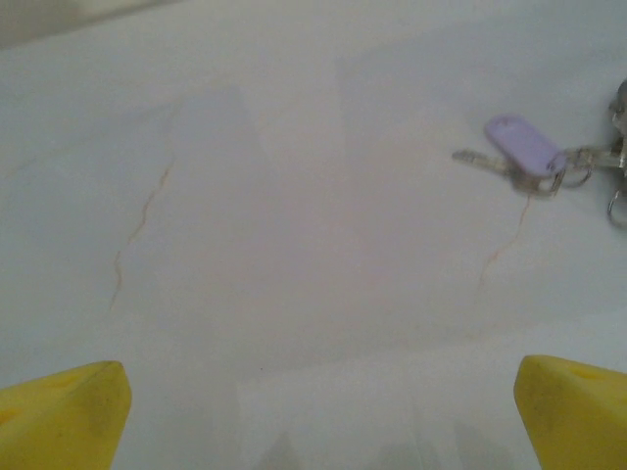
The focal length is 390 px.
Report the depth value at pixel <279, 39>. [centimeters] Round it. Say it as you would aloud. Thirty centimetres
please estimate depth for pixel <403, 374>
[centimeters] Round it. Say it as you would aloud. Fifteen centimetres
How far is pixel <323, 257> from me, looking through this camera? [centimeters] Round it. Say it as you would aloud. Nineteen centimetres
